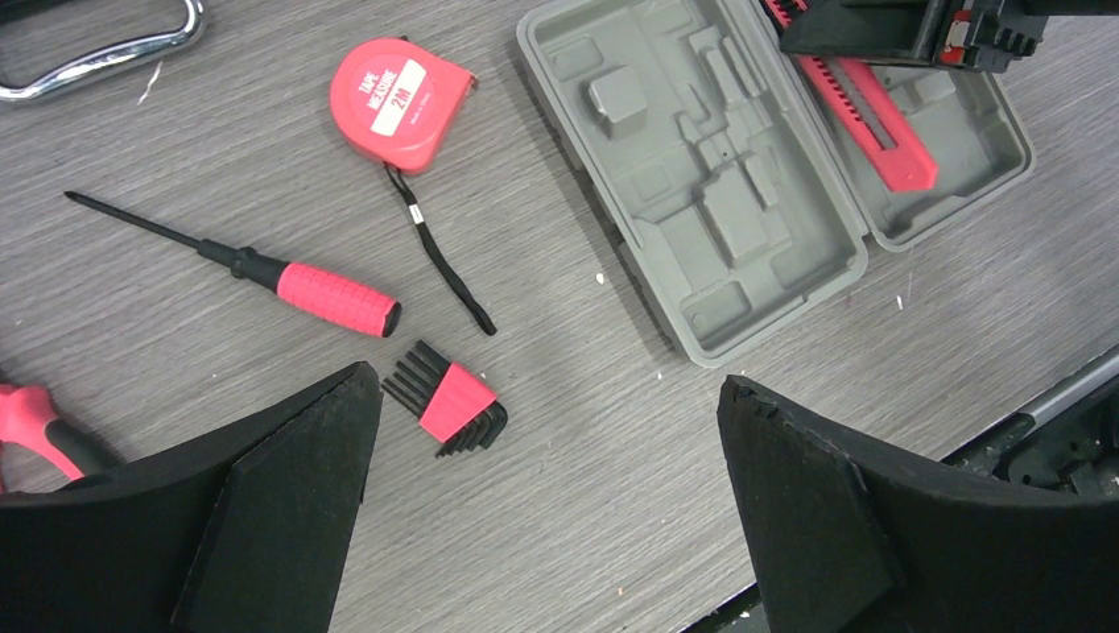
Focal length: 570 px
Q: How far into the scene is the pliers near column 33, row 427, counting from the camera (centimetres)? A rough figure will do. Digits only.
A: 24
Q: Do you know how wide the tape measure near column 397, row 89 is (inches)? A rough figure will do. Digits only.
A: 2
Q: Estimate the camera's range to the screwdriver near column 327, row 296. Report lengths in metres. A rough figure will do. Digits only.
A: 0.26
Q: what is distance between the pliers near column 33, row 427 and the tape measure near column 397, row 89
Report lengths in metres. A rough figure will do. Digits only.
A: 0.22
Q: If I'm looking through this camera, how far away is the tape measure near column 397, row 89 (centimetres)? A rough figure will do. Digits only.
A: 27
